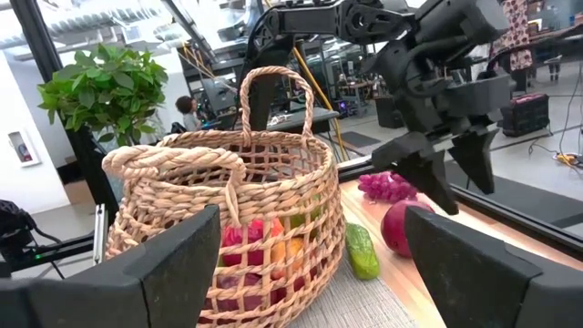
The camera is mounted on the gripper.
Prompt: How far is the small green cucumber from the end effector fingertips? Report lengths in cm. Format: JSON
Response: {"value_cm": 32.4}

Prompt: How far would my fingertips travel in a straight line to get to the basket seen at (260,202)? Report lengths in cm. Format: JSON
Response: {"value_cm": 14.5}

